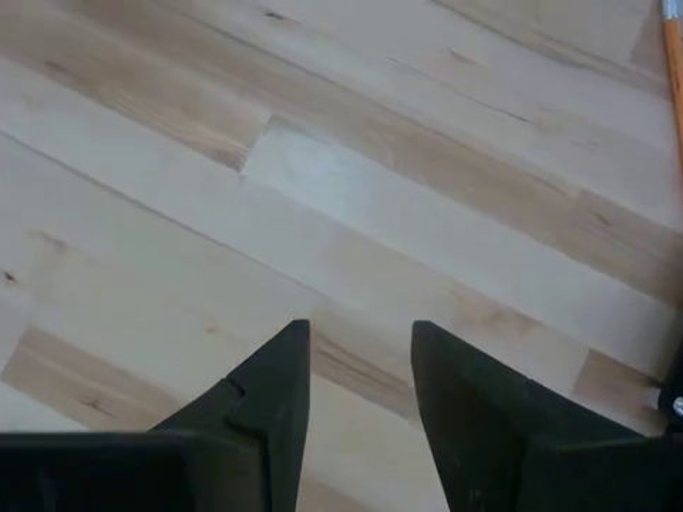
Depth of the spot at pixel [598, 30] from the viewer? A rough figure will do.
About 31cm.
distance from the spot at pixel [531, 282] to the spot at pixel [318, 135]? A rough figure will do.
Somewhere around 16cm.
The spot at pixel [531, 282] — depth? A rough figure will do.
It's about 29cm away.
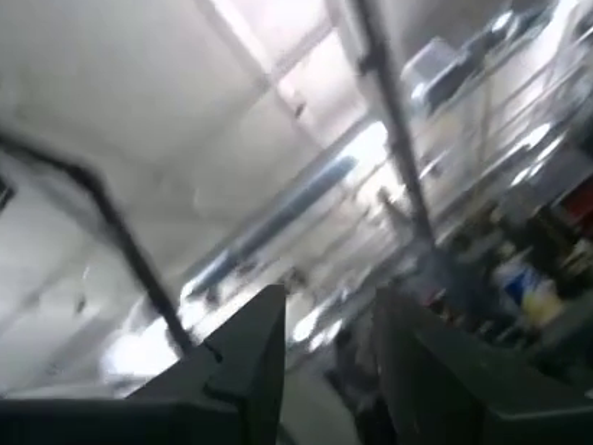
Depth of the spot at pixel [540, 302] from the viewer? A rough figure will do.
About 146cm.
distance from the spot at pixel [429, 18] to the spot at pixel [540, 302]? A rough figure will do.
Somewhere around 244cm.
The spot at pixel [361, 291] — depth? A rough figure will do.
It's about 521cm away.
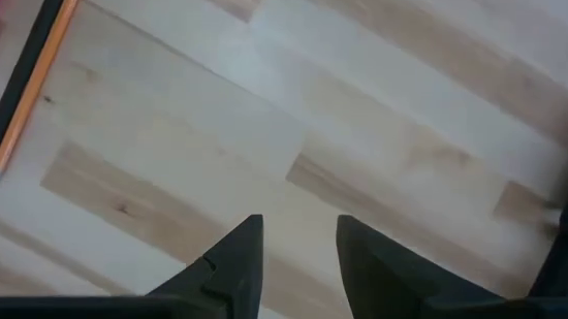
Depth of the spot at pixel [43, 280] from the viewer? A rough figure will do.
About 23cm.
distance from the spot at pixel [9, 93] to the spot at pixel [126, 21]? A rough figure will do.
Somewhere around 10cm.
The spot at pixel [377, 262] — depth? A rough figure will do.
It's about 8cm away.
